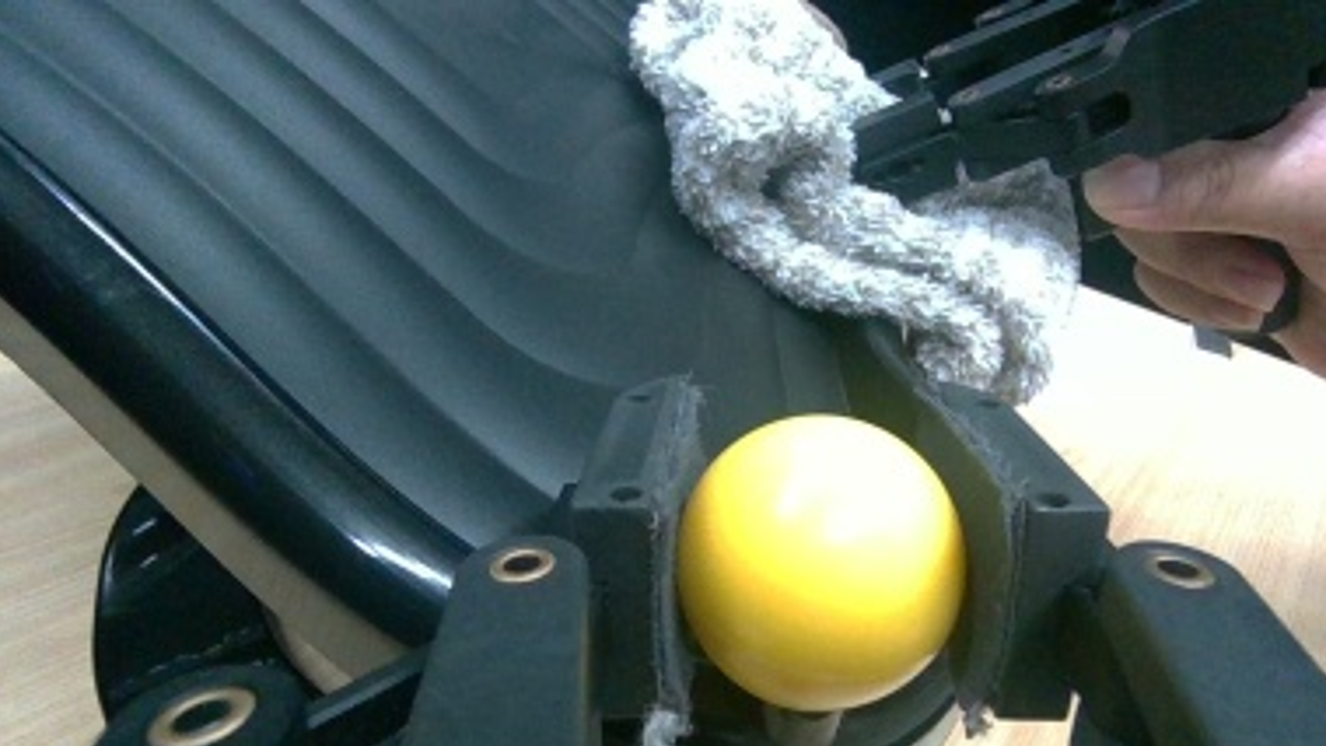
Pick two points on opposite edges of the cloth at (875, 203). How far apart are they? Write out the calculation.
Physical span ≈ 13.6 cm
Endpoints: (630, 39), (1054, 324)
Span in the image = sqrt((1054 - 630)^2 + (324 - 39)^2) = 511 px
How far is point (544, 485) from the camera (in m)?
0.101
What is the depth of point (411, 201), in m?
0.159
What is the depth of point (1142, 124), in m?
0.161
